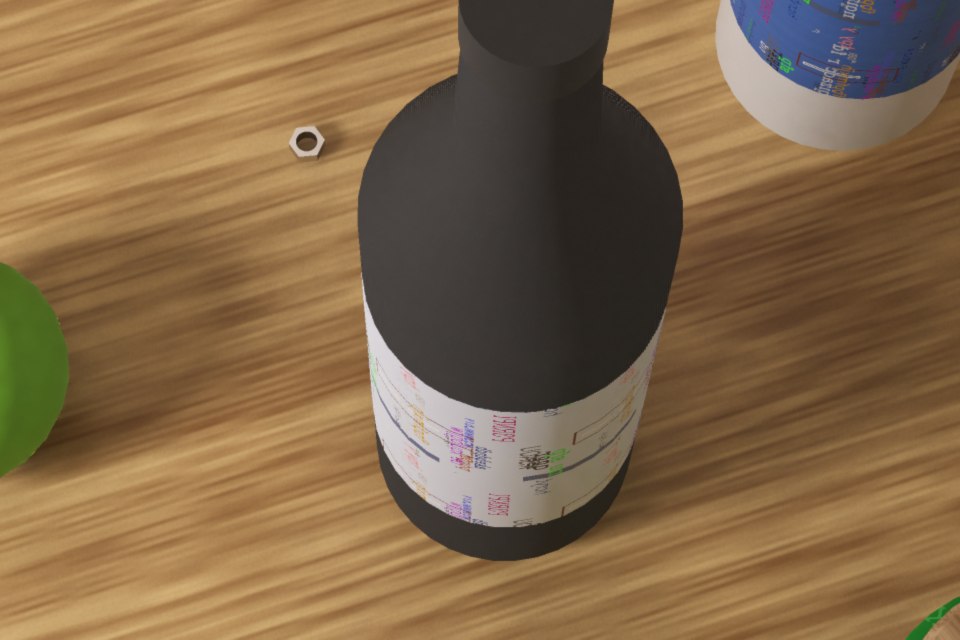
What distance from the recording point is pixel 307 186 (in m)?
0.828

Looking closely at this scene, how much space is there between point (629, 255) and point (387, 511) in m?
0.213

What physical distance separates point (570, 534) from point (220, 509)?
0.341ft

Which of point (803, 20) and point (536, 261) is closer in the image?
point (536, 261)

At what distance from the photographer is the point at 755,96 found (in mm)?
825

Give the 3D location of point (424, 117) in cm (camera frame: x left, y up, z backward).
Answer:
(1.2, 4.5, -60.0)

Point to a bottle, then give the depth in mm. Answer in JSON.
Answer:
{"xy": [515, 282], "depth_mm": 594}

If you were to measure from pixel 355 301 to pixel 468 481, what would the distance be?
0.119 metres

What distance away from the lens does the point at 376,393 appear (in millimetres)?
720

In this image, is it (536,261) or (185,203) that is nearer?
(536,261)

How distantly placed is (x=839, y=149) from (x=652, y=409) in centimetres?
10.3

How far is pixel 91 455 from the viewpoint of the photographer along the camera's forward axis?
0.800m

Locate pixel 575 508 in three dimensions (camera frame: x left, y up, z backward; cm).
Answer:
(-2.7, -5.3, -75.3)

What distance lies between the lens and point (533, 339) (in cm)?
60.8

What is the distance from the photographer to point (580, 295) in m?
0.601

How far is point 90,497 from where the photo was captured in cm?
79.5

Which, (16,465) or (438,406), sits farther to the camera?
(16,465)

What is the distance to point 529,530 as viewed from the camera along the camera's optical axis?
75.9cm
